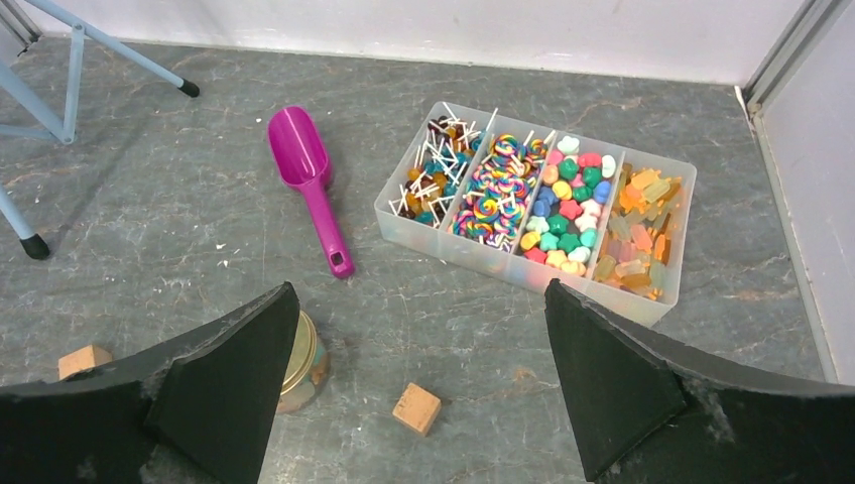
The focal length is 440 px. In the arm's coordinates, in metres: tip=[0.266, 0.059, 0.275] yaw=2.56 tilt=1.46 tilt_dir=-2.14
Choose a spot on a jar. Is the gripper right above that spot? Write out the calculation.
Jar: at (307, 372)
Going straight down, the gripper lands at: (442, 432)
Offset right in the picture ≈ -0.109 m
Offset up in the picture ≈ 0.037 m
Picture right, in the arm's axes = (cos(yaw), sin(yaw)) = (cos(2.56), sin(2.56)) = (-0.836, 0.549)
Picture up, in the arm's axes = (-sin(yaw), cos(yaw)) = (-0.549, -0.836)
Move = offset right × picture right + offset up × picture up = -0.109 × (-0.836, 0.549) + 0.037 × (-0.549, -0.836) = (0.071, -0.091) m
Target = tip + move = (0.266, 0.059) + (0.071, -0.091) = (0.337, -0.032) m
Distance to move = √(0.071² + (-0.091)²) = 0.115 m
Lined up (within 0.02 m)? 0.115 ≥ 0.02, so no
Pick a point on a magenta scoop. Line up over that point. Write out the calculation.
Magenta scoop: at (300, 158)
Going straight down, the gripper lands at: (442, 432)
Offset right in the picture ≈ -0.159 m
Offset up in the picture ≈ 0.293 m
Picture right, in the arm's axes = (cos(yaw), sin(yaw)) = (cos(2.56), sin(2.56)) = (-0.836, 0.549)
Picture up, in the arm's axes = (-sin(yaw), cos(yaw)) = (-0.549, -0.836)
Move = offset right × picture right + offset up × picture up = -0.159 × (-0.836, 0.549) + 0.293 × (-0.549, -0.836) = (-0.028, -0.332) m
Target = tip + move = (0.266, 0.059) + (-0.028, -0.332) = (0.238, -0.273) m
Distance to move = √((-0.028)² + (-0.332)²) = 0.333 m
Lined up to begin with (within 0.02 m)? 0.333 ≥ 0.02, so no
